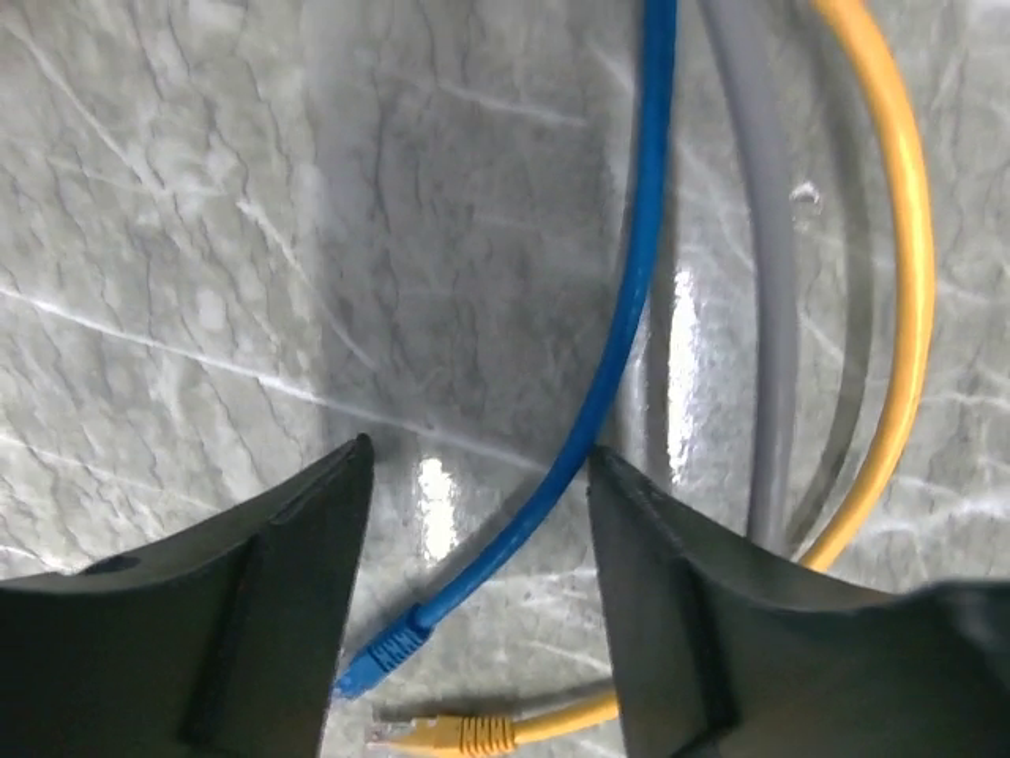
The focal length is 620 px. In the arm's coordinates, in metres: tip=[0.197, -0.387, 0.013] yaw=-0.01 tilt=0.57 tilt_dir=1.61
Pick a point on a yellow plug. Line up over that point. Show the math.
Yellow plug: at (453, 735)
Going straight down, the gripper lands at: (479, 450)
Error right in the picture ≈ -0.007 m
Error up in the picture ≈ -0.086 m
Picture right, in the arm's axes = (cos(yaw), sin(yaw)) = (cos(-0.01), sin(-0.01)) = (1.000, -0.010)
Picture up, in the arm's axes = (-sin(yaw), cos(yaw)) = (0.010, 1.000)
Move = error right × picture right + error up × picture up = -0.007 × (1.000, -0.010) + (-0.086) × (0.010, 1.000) = (-0.008, -0.086) m
Goal = tip + move = (0.197, -0.387) + (-0.008, -0.086) = (0.189, -0.473) m
Distance to move = √((-0.008)² + (-0.086)²) = 0.086 m
Lined up to begin with (within 0.02 m)? 0.086 ≥ 0.02, so no
